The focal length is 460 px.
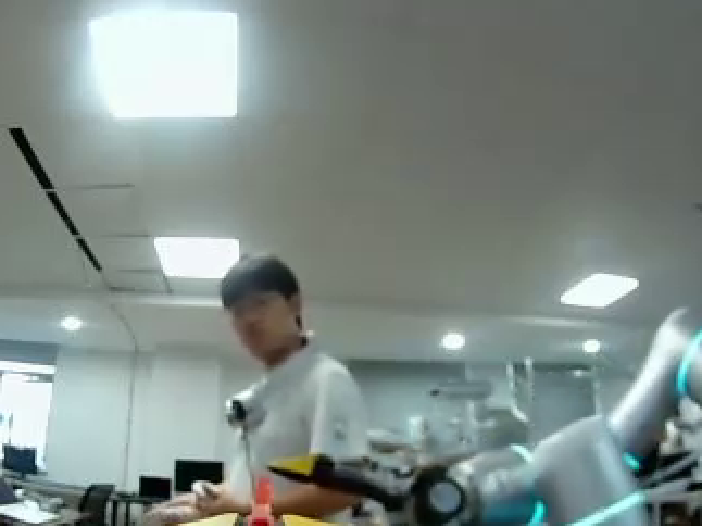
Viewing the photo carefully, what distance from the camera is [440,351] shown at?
17.308 ft

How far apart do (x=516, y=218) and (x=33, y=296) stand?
4.034 m

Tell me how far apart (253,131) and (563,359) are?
210.31 inches

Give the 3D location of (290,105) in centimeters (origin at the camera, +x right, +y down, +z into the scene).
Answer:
(-25.9, -73.8, 205.0)

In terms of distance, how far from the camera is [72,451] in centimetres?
414.7

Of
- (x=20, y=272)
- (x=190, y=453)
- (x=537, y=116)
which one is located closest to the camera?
(x=537, y=116)

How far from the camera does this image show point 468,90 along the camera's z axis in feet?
6.629

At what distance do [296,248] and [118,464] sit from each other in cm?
321.9

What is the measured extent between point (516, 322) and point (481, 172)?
8.462 feet

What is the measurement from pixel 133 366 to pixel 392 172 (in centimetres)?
384.2

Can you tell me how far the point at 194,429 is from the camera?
4.525 meters

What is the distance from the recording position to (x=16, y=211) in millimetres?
2447

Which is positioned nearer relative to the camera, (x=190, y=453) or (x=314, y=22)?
(x=314, y=22)

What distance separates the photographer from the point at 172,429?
4.485 m

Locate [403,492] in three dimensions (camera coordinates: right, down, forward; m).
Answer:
(0.059, 0.223, 0.415)

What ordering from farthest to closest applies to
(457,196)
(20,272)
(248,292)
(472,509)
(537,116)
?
(20,272) > (457,196) > (537,116) > (248,292) > (472,509)

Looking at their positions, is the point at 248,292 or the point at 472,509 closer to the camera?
the point at 472,509

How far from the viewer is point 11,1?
120.4 centimetres

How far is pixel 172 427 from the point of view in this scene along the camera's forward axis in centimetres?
449.5

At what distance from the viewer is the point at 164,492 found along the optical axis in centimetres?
384.9

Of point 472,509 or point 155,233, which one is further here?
point 155,233

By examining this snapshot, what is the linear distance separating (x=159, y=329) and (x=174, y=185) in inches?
98.52

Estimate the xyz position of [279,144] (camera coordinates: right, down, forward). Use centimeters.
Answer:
(-35.1, -61.3, 229.8)
